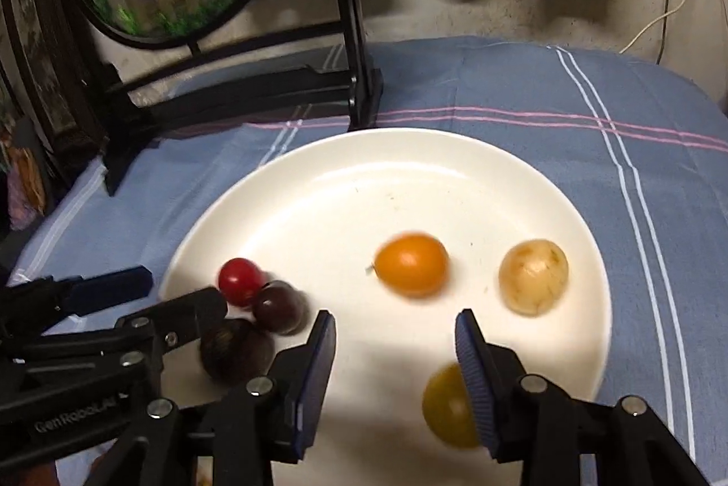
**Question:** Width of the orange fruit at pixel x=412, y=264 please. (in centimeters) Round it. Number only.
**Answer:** 4

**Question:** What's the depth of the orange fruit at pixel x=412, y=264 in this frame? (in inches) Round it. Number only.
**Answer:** 7

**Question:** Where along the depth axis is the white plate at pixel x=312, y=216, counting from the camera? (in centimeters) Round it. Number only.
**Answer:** 24

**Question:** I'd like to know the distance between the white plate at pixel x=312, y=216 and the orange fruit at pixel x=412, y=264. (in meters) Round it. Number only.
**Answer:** 0.10

